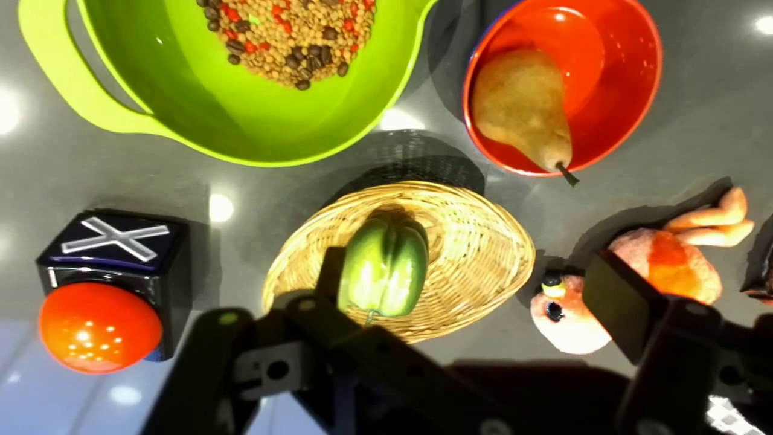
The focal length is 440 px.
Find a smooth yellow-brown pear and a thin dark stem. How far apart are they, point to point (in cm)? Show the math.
Smooth yellow-brown pear: at (522, 106), depth ≈ 29.2 cm
Thin dark stem: at (566, 174), depth ≈ 28.7 cm
Difference in the image plane ≈ 5.3 cm
Depth difference = 29.2 - 28.7 = 0.5 cm
Straight-line distance = √(difference in the image plane² + depth difference²) = √(5.3² + 0.5²) = 5.3 cm
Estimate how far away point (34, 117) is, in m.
0.351
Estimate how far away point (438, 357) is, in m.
0.552
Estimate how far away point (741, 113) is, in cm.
40.1
